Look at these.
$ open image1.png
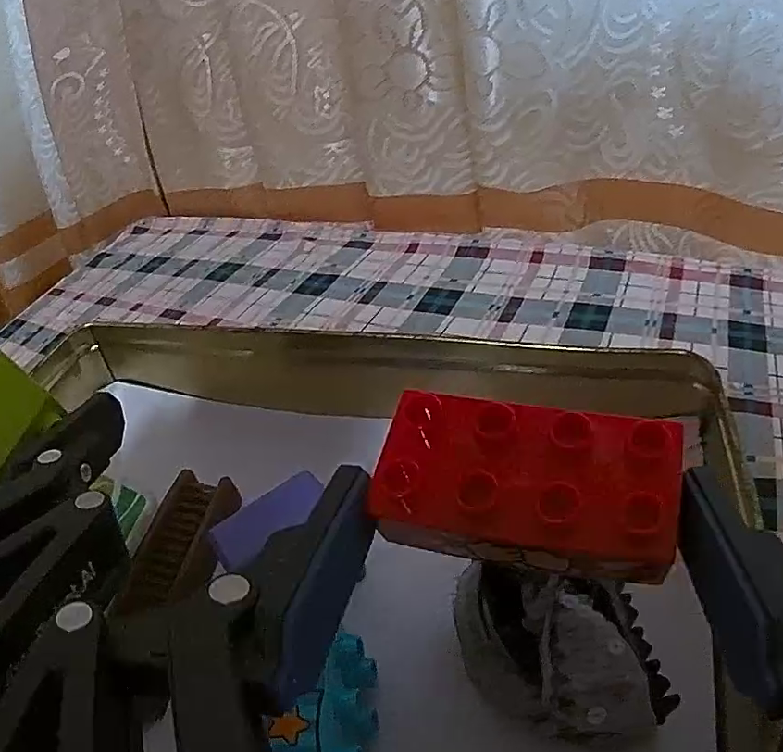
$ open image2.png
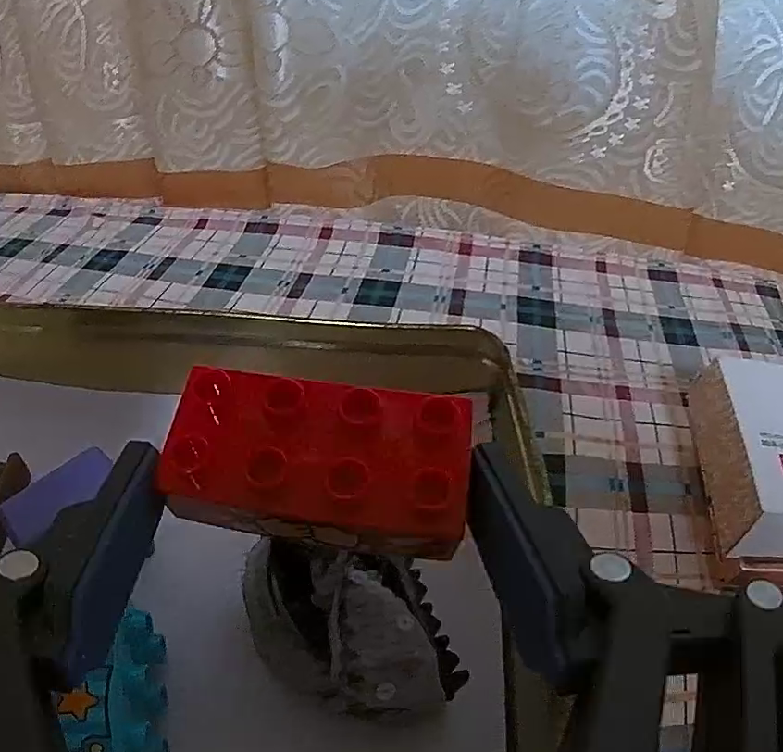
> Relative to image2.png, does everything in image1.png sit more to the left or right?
Right
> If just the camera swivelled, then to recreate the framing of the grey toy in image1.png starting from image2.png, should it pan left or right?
Left
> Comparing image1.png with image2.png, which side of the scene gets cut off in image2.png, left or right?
Left
